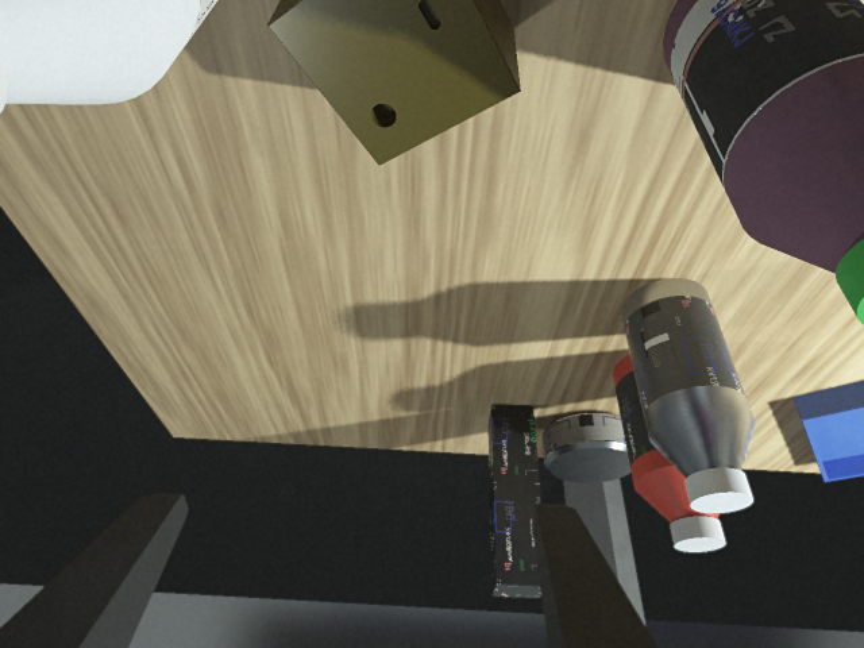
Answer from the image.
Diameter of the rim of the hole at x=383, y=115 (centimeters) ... 1.0 cm
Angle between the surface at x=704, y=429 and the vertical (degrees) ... 29 deg
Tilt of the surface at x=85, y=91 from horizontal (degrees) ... 61 deg
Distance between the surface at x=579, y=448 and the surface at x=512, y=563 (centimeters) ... 11.8 cm
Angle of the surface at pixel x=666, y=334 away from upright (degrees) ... 0 deg
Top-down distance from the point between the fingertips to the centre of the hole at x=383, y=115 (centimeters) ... 1.9 cm
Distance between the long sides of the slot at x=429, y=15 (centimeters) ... 0.4 cm
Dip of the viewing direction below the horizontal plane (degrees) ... 38 deg
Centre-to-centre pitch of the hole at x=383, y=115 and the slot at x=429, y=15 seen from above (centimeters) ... 4.1 cm
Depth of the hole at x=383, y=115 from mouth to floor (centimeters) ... 0.7 cm
